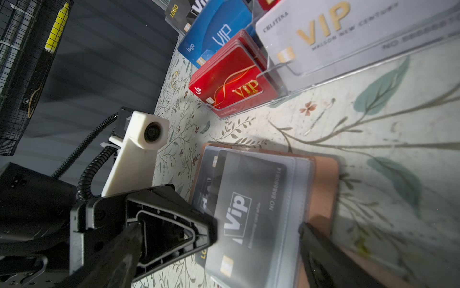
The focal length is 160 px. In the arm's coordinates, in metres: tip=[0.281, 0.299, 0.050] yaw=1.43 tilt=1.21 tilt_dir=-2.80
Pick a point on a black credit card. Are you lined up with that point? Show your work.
Black credit card: at (249, 207)
Where the gripper would land if lowered straight down: (253, 232)
Offset right in the image ≈ -0.001 m
Offset up in the image ≈ 0.015 m
Image right, in the arm's axes = (cos(yaw), sin(yaw)) = (cos(1.43), sin(1.43)) = (0.140, 0.990)
Image up, in the arm's axes = (-sin(yaw), cos(yaw)) = (-0.990, 0.140)
Move = offset right × image right + offset up × image up = -0.001 × (0.140, 0.990) + 0.015 × (-0.990, 0.140) = (-0.015, 0.001) m
New position = tip + move = (0.281, 0.299) + (-0.015, 0.001) = (0.266, 0.300) m
Length of the move = √((-0.015)² + 0.001²) = 0.015 m
Lined up (within 0.02 m)? 0.015 < 0.02, so yes
